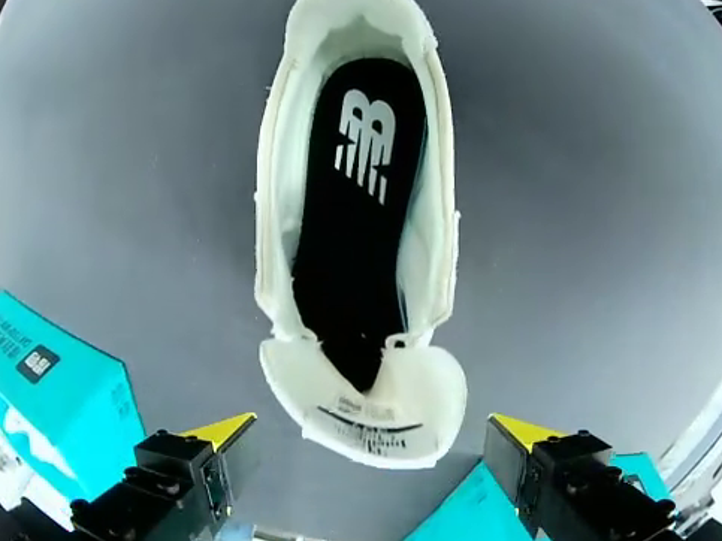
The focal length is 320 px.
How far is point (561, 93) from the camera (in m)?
0.16
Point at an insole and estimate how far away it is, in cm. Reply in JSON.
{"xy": [368, 127], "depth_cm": 14.3}
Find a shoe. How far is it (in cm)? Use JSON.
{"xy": [355, 284], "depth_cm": 18.3}
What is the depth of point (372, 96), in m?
0.13
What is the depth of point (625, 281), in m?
0.22
